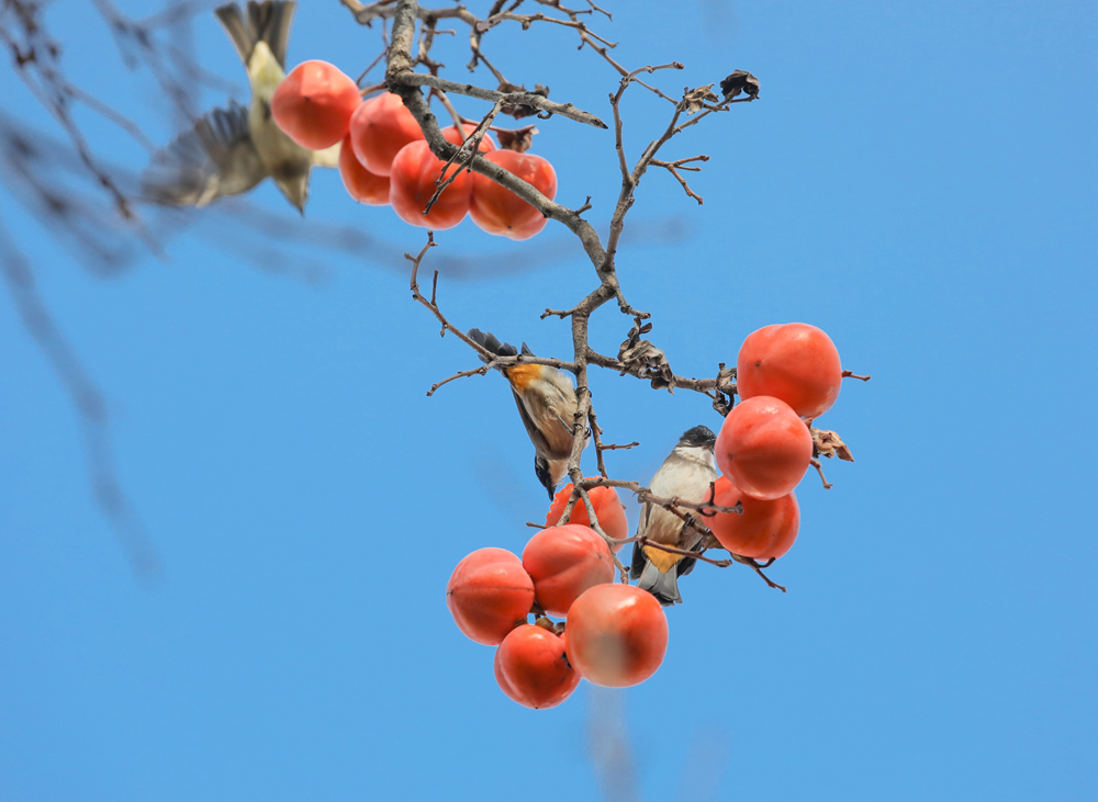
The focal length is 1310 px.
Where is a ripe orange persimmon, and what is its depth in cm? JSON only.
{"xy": [616, 635], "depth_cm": 80.7}
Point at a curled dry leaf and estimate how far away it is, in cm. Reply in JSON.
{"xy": [646, 359], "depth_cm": 89.3}
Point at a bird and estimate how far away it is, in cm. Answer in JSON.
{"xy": [671, 527], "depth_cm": 103.7}
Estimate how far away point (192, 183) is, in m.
1.26
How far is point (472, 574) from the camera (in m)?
0.87
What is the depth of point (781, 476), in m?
0.83
